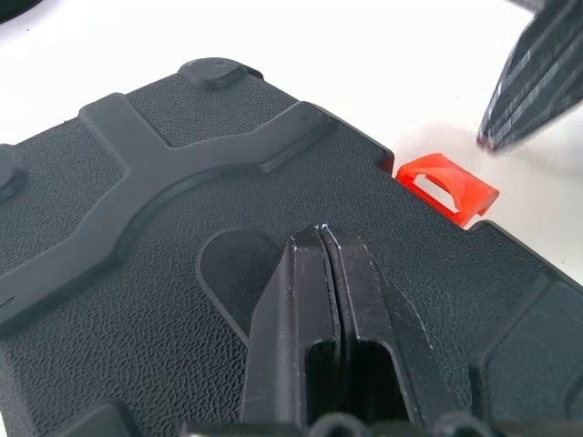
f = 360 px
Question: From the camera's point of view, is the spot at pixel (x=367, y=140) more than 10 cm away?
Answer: yes

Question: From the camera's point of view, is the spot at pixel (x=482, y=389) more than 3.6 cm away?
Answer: yes

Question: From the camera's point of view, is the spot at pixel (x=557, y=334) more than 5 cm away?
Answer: yes

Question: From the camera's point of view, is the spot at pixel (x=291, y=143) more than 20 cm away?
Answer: no

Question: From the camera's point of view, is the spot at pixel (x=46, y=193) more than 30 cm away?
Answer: no

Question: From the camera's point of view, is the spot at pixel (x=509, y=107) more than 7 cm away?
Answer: yes

